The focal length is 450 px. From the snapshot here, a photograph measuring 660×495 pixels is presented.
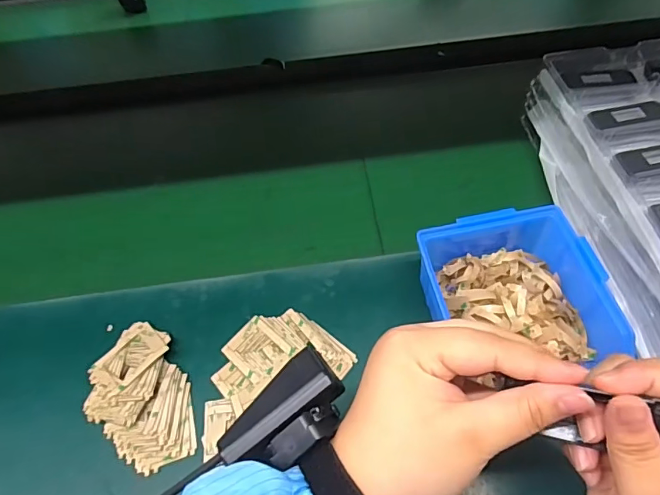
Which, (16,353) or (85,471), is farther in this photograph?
(16,353)

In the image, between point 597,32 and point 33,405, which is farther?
point 597,32

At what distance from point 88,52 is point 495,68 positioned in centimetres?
107.1

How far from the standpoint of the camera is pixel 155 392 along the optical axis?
0.366 meters

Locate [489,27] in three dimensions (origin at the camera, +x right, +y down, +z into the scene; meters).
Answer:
(0.275, -0.379, 0.744)

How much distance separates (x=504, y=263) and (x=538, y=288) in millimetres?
37

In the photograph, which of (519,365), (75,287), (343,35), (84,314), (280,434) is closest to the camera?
(519,365)

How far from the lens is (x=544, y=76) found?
1.493 feet

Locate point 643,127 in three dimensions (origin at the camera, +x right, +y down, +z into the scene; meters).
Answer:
(0.293, -0.112, 0.402)

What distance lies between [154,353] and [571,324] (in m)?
0.332

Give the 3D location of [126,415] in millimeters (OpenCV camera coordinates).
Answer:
(-151, 124, 358)

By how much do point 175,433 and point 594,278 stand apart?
0.330 meters

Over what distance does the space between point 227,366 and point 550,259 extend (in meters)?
0.283

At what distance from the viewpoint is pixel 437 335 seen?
0.224 meters

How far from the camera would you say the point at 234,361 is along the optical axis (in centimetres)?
37.7

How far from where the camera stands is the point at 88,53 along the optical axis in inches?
46.86

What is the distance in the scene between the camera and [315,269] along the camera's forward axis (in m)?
0.424

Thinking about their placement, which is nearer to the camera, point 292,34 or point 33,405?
point 33,405

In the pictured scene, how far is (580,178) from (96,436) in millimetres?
460

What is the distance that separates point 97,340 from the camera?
0.401m

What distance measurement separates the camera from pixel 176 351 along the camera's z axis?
1.270ft

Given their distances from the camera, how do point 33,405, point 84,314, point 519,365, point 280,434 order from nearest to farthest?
point 519,365, point 280,434, point 33,405, point 84,314

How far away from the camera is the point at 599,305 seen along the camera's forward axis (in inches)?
12.69
